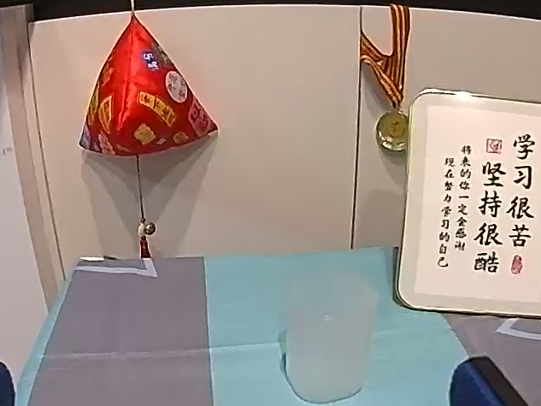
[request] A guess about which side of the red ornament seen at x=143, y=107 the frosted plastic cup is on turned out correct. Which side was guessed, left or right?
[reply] Right
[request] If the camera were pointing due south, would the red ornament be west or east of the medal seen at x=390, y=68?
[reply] East
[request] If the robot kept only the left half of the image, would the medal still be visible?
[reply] No
